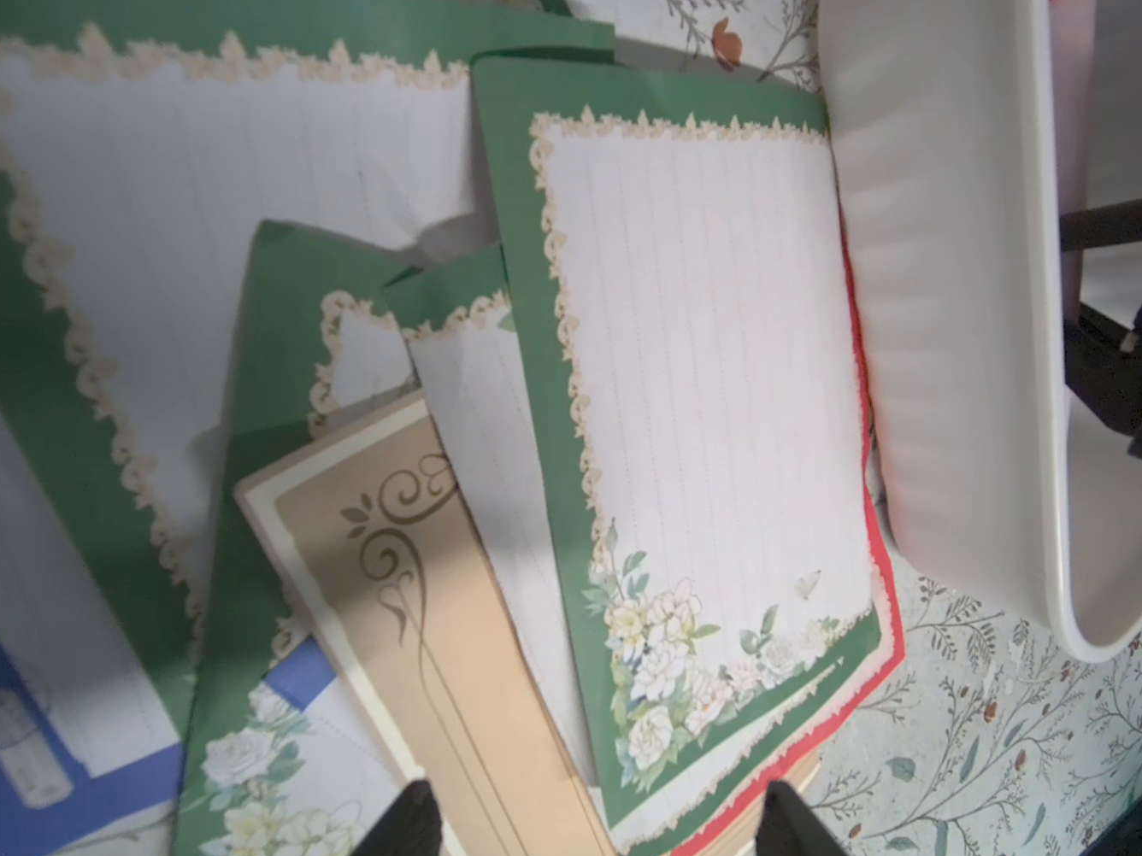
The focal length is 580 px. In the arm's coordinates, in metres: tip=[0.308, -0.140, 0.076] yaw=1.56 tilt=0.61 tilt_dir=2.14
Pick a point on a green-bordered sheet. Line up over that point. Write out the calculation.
Green-bordered sheet: at (698, 432)
Spot straight below the gripper: (493, 684)
Error right in the picture ≈ 0.054 m
Error up in the picture ≈ 0.055 m
Picture right, in the arm's axes = (cos(yaw), sin(yaw)) = (cos(1.56), sin(1.56)) = (0.011, 1.000)
Picture up, in the arm's axes = (-sin(yaw), cos(yaw)) = (-1.000, 0.011)
Move = error right · picture right + error up · picture up = 0.054 · (0.011, 1.000) + 0.055 · (-1.000, 0.011) = (-0.054, 0.055) m
Goal = tip + move = (0.308, -0.140) + (-0.054, 0.055) = (0.254, -0.085) m
Length of the move = √((-0.054)² + 0.055²) = 0.077 m
Already lined up (within 0.02 m)? 0.077 ≥ 0.02, so no
